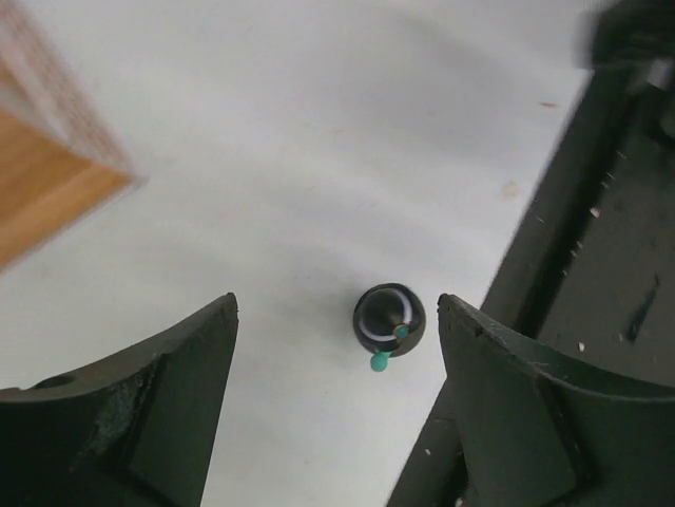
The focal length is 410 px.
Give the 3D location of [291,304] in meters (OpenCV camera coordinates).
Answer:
(-0.031, 0.030, 0.261)

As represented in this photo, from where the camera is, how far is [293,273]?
0.262 m

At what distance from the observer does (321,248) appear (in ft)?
0.865

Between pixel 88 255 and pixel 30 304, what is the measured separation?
0.045 m

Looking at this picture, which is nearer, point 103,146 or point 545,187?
point 103,146

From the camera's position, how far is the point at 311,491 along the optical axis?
0.844 feet

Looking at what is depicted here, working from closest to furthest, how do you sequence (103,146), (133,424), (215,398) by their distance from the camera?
(133,424), (215,398), (103,146)

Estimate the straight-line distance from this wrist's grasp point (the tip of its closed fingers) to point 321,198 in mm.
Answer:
128

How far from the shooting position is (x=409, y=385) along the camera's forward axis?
0.264 meters

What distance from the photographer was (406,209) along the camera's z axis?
0.881 ft

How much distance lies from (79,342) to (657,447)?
284 mm

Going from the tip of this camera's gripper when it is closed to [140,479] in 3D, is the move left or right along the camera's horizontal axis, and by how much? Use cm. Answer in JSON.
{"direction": "left", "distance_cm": 3.7}

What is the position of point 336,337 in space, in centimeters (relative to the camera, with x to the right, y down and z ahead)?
(-0.3, 5.1, 26.2)

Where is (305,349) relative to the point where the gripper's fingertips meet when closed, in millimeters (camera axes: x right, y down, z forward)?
(-21, 41, 111)

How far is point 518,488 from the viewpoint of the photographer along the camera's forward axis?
0.277 ft

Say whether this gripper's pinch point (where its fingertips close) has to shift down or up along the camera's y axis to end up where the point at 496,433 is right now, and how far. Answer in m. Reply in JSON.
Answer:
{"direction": "down", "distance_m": 0.023}

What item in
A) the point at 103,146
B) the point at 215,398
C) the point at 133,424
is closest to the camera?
the point at 133,424

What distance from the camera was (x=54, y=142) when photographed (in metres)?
0.242

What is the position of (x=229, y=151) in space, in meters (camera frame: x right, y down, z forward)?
(-0.071, -0.067, 0.262)

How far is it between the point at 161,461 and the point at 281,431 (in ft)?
0.598

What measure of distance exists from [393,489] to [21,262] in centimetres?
27.3

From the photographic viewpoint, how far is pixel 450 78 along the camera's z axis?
0.899 feet

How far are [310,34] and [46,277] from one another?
0.226 metres

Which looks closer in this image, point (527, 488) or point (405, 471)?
point (527, 488)

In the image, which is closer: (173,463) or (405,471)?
(173,463)

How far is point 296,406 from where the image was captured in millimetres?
259

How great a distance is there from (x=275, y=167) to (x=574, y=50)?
220mm
